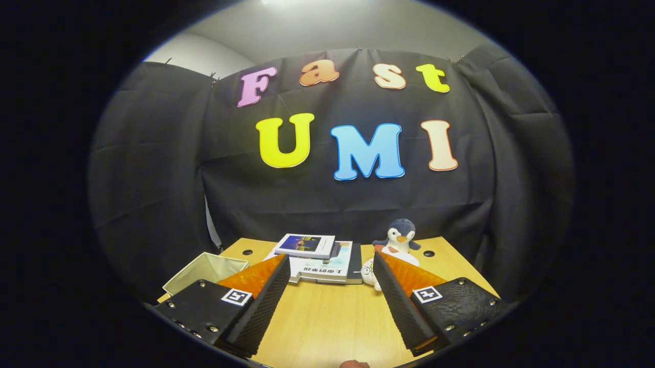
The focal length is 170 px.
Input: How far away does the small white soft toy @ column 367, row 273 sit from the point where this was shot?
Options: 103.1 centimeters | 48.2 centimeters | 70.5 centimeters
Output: 48.2 centimeters
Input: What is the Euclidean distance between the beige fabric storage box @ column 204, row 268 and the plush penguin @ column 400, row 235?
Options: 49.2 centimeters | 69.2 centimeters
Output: 69.2 centimeters
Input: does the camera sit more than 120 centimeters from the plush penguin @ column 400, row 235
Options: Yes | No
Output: No
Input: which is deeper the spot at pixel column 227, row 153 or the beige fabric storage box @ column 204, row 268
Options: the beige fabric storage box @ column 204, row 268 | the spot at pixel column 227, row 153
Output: the spot at pixel column 227, row 153
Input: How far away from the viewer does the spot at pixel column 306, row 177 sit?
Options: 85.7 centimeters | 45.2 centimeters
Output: 85.7 centimeters
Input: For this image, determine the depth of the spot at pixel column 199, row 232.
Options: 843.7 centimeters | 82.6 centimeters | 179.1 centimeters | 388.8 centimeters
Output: 82.6 centimeters
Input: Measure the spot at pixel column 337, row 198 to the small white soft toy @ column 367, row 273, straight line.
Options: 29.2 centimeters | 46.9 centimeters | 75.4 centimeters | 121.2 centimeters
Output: 46.9 centimeters
